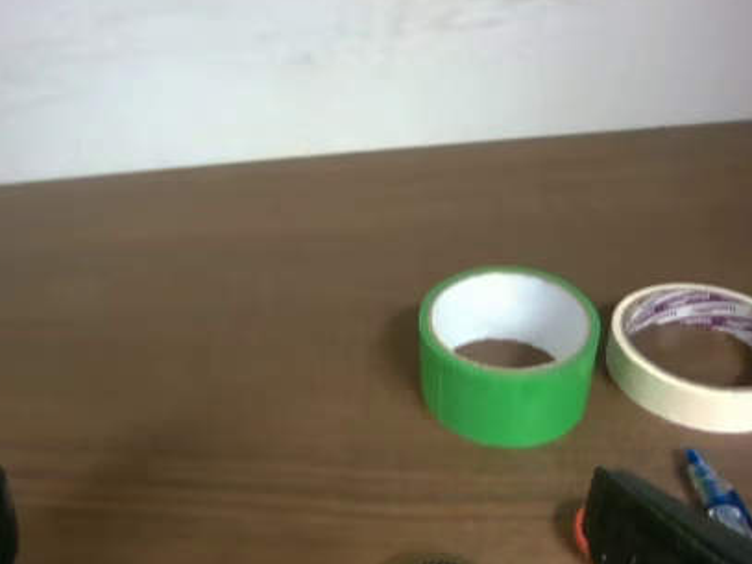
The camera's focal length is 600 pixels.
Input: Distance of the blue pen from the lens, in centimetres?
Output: 25.6 cm
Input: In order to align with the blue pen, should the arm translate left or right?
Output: right
